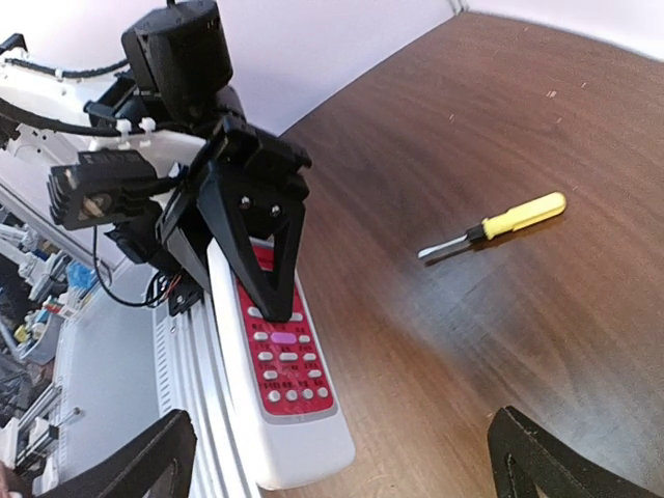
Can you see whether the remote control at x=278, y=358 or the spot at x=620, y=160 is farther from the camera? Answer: the spot at x=620, y=160
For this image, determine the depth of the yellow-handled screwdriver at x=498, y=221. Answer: 29.4 cm
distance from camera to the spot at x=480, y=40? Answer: 50.6 cm
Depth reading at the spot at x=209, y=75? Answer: 19.9 cm
